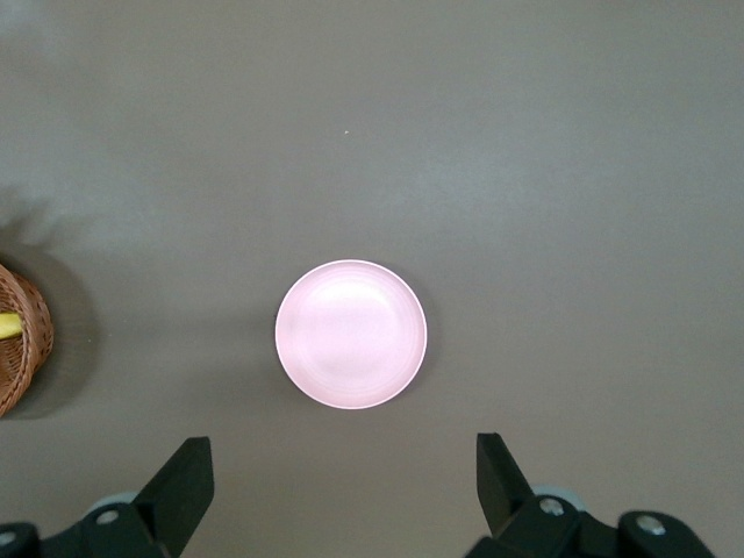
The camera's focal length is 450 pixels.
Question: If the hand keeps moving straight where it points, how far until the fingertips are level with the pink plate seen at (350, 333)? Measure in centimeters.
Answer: 43.1 centimeters.

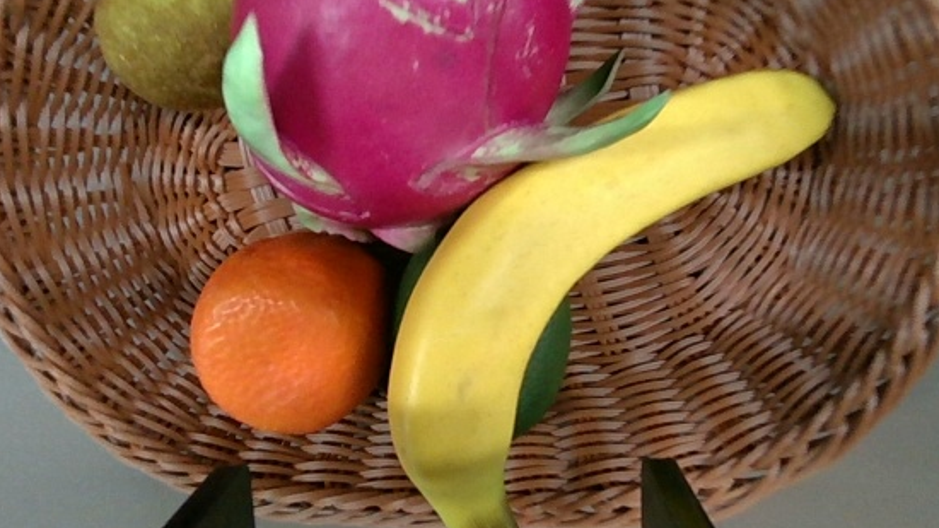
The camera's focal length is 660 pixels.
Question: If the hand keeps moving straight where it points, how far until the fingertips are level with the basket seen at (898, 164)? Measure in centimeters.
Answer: 4.9 centimeters.

